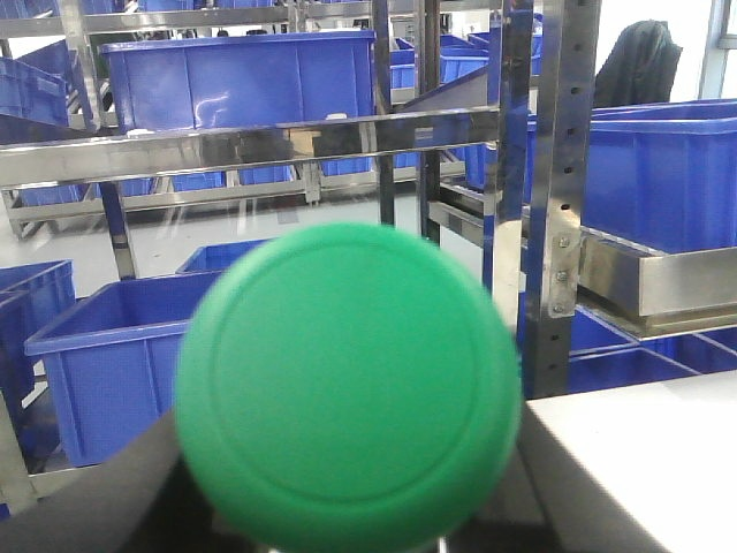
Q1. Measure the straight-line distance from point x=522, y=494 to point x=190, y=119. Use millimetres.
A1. 1027

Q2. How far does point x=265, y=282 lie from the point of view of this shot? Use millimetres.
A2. 72

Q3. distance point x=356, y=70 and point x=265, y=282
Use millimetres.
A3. 1017

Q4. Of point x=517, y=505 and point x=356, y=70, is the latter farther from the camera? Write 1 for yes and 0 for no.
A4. 1

